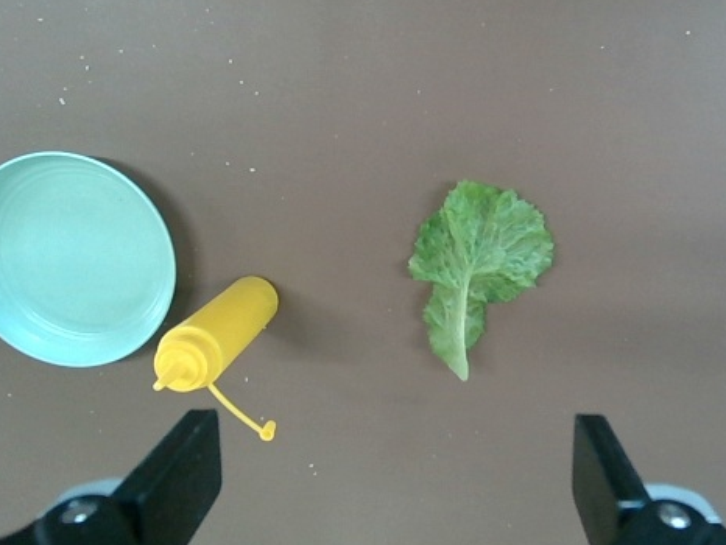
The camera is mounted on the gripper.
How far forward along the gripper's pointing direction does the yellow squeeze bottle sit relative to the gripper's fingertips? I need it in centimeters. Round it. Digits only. 24
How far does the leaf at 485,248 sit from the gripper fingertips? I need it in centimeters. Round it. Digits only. 37
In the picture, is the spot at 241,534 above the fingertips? no
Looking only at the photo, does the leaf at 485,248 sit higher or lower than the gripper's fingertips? higher
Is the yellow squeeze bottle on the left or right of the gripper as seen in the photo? left
